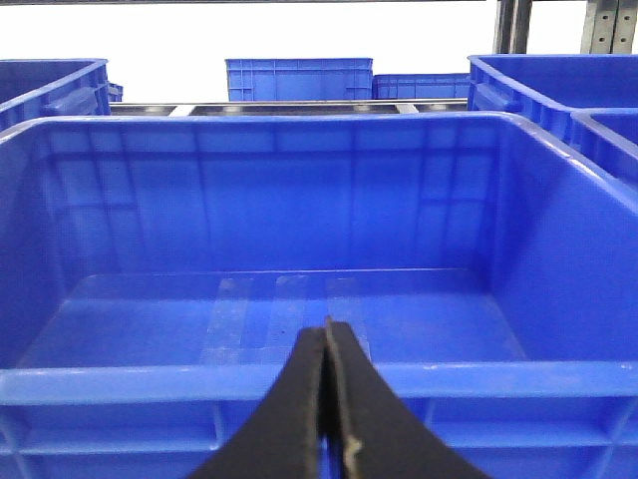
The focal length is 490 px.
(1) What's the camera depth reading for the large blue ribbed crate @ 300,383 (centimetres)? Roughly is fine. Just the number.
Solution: 9
